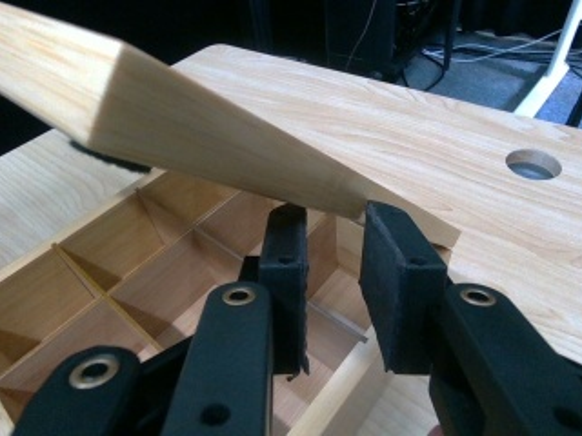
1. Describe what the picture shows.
A black two-fingered gripper is at the edge of a raised wooden lid over a wooden box divided into compartments, on a light wood-grain table with a round hole in it.
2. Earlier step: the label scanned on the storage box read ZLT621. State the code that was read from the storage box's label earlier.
ZLT621
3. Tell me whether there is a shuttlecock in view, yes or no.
No, there is no shuttlecock in view.
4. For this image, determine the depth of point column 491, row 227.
33.7 centimeters
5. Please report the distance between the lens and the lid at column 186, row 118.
6.1 centimeters
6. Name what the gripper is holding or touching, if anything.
The edge of a wooden lid
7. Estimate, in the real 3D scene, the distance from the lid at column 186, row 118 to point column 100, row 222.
26.4 centimeters
